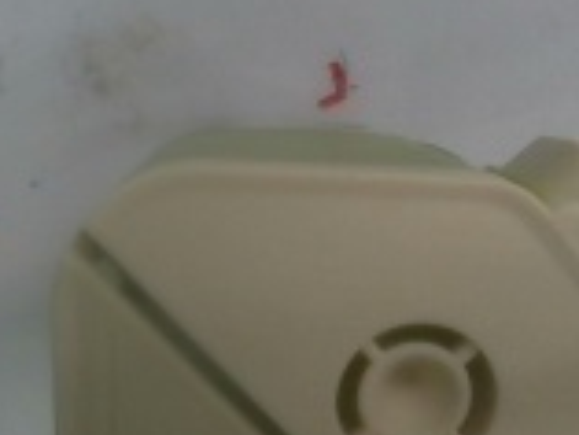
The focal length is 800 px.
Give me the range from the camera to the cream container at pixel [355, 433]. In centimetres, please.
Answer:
8.3cm
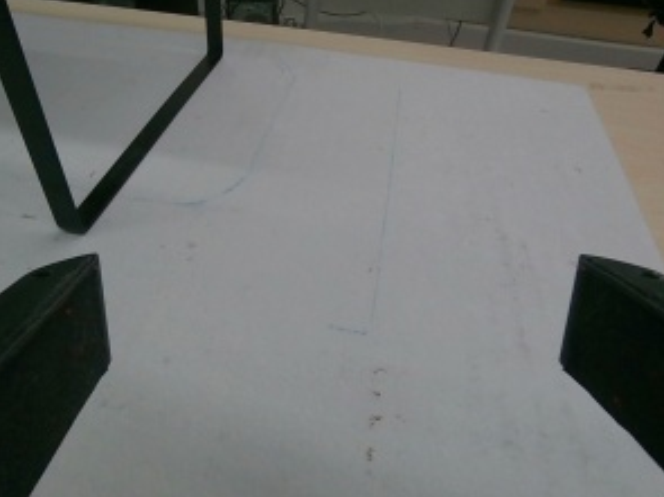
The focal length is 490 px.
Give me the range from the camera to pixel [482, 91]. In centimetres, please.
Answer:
34.3cm
